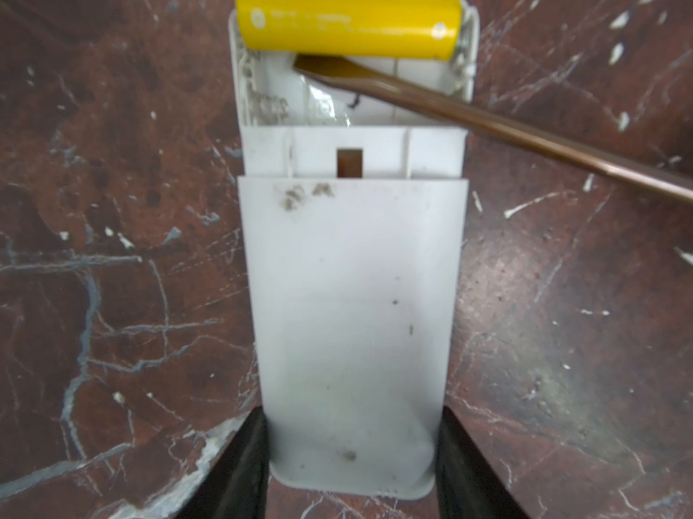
**From where this photo was taken, how far away is the surface at x=548, y=302?**
Depth: 0.083 meters.

**The surface at x=216, y=415 and the surface at x=460, y=282: which is further from the camera?**
The surface at x=216, y=415, I'd say.

**Distance between the surface at x=548, y=302 and the surface at x=552, y=175 please**
Straight line: 0.034 meters.

**How far into the scene is the surface at x=577, y=61, counting from the camera?**
I'd say 0.067 meters.

**Estimate how far the surface at x=577, y=61 lies from the surface at x=460, y=282 in the physical scene.**
Approximately 0.057 meters.

**How far does the camera sit from the surface at x=552, y=175?**
About 0.074 meters from the camera.

**At what distance from the camera does the surface at x=114, y=165 appear?**
It's roughly 0.087 meters from the lens.

